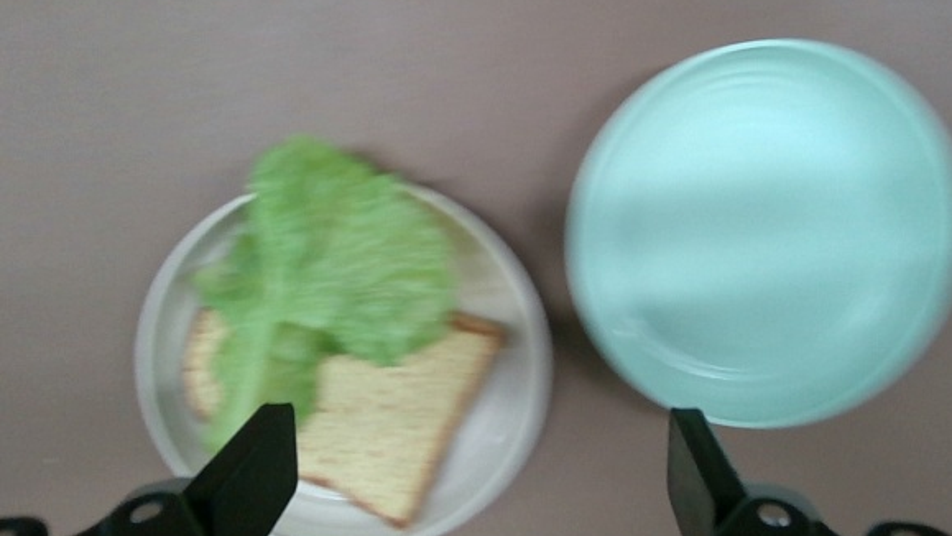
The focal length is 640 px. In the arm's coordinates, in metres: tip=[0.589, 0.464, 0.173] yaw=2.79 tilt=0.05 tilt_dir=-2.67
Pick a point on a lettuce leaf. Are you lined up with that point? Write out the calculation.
Lettuce leaf: at (337, 267)
Where the gripper would land: (495, 284)
Offset right in the image ≈ -0.069 m
Offset up in the image ≈ 0.017 m
Image right, in the arm's axes = (cos(yaw), sin(yaw)) = (cos(2.79), sin(2.79)) = (-0.939, 0.344)
Image up, in the arm's axes = (-sin(yaw), cos(yaw)) = (-0.344, -0.939)
Move = offset right × image right + offset up × image up = -0.069 × (-0.939, 0.344) + 0.017 × (-0.344, -0.939) = (0.059, -0.040) m
Target = tip + move = (0.589, 0.464) + (0.059, -0.040) = (0.648, 0.424) m
Length of the move = √(0.059² + (-0.040)²) = 0.071 m
Lined up (within 0.02 m)? 0.071 ≥ 0.02, so no
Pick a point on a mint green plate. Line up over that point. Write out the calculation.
Mint green plate: at (768, 217)
Where the gripper would land: (495, 284)
Offset right in the image ≈ 0.146 m
Offset up in the image ≈ 0.030 m
Image right, in the arm's axes = (cos(yaw), sin(yaw)) = (cos(2.79), sin(2.79)) = (-0.939, 0.344)
Image up, in the arm's axes = (-sin(yaw), cos(yaw)) = (-0.344, -0.939)
Move = offset right × image right + offset up × image up = 0.146 × (-0.939, 0.344) + 0.030 × (-0.344, -0.939) = (-0.147, 0.022) m
Target = tip + move = (0.589, 0.464) + (-0.147, 0.022) = (0.442, 0.486) m
Length of the move = √((-0.147)² + 0.022²) = 0.149 m
Lined up already (within 0.02 m)? 0.149 ≥ 0.02, so no
